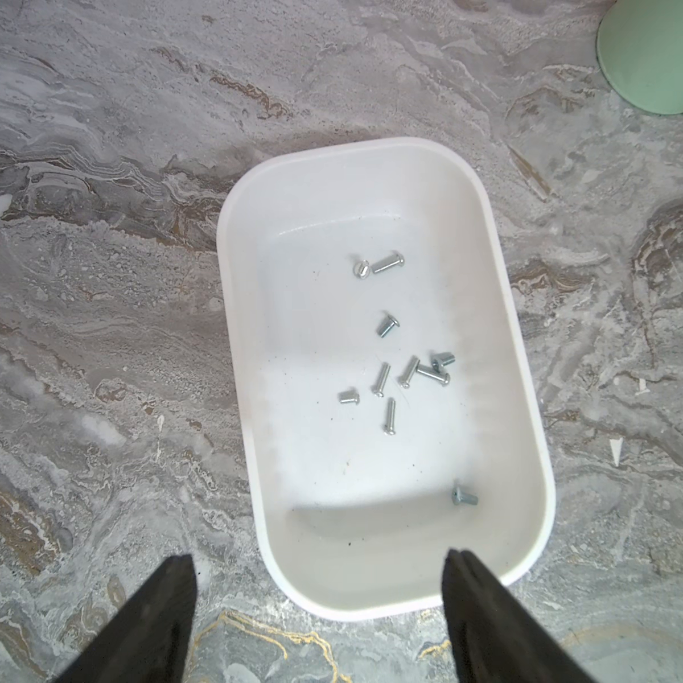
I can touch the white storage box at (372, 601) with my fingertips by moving 28 mm right, 112 mm down and 60 mm forward.
